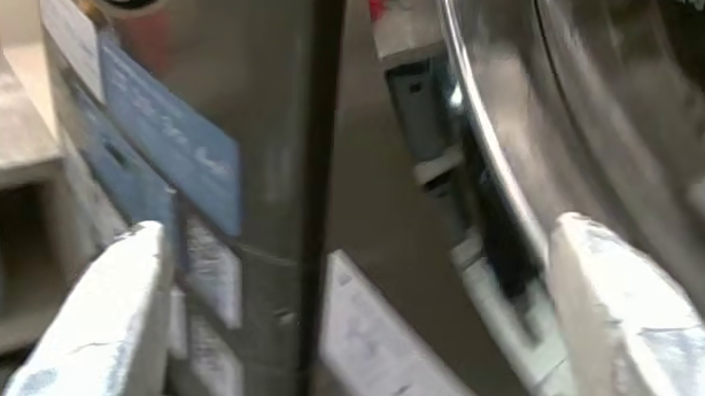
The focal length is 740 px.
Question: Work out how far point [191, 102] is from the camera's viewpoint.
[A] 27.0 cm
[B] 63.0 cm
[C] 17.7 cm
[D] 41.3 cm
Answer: B

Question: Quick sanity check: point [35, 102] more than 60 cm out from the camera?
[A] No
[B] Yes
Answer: B

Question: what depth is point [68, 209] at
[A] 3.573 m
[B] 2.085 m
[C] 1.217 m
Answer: C

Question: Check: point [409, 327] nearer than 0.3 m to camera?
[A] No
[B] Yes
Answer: A

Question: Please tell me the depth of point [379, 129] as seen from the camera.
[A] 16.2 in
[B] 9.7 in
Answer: A

